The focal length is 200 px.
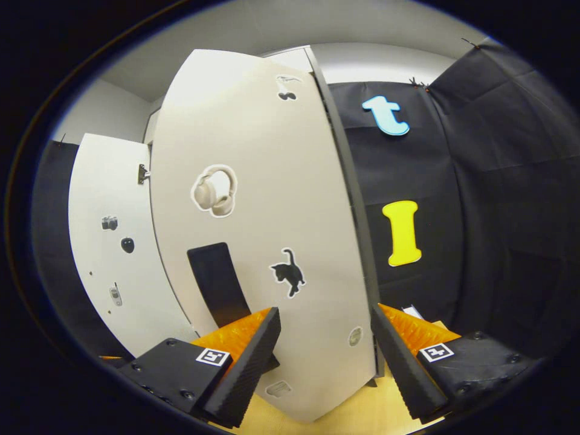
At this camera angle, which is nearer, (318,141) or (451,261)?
(318,141)

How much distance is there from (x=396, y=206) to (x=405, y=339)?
76.3cm

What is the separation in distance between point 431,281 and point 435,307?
0.639 feet

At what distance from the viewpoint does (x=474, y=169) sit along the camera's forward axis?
20.92 inches

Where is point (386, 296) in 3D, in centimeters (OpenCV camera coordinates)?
(41.7, 40.6, 71.4)

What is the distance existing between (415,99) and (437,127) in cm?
22.1

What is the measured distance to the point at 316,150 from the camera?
0.255 meters

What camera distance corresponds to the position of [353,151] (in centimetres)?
74.1

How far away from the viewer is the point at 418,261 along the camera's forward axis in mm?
702

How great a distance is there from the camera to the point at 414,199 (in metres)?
0.705

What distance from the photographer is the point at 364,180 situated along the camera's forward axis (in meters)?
0.735

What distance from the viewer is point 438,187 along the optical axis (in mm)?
682

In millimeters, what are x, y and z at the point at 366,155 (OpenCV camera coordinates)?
(315, -303, 734)

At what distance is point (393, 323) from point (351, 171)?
0.819ft

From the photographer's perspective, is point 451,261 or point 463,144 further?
point 451,261

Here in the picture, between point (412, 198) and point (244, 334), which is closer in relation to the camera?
point (244, 334)

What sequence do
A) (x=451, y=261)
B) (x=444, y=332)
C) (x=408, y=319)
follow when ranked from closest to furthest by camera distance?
(x=444, y=332) < (x=408, y=319) < (x=451, y=261)

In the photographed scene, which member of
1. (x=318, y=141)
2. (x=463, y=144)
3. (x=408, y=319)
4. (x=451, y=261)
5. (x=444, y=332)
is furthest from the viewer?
(x=451, y=261)

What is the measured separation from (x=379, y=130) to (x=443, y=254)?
730 millimetres

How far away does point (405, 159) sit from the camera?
70.8 cm

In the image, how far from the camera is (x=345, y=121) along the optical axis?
0.749 m

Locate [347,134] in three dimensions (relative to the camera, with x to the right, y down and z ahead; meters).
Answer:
(0.235, -0.416, 0.746)

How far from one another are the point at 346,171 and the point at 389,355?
272mm
